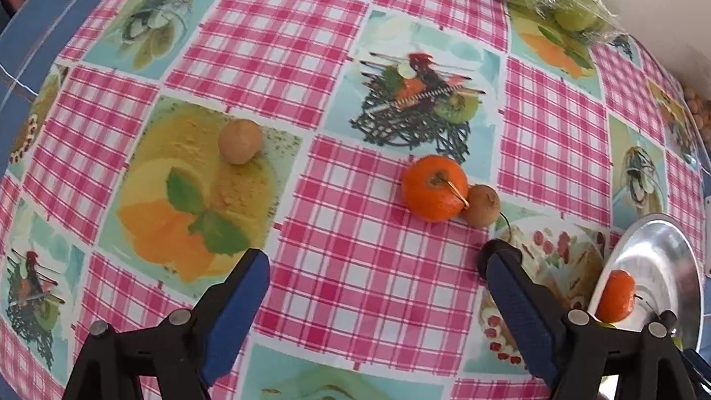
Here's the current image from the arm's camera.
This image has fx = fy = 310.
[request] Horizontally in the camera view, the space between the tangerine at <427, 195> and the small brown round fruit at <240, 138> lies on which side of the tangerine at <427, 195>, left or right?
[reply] left
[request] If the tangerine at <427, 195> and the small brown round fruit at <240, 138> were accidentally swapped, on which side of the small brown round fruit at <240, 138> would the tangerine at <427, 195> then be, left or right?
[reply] left
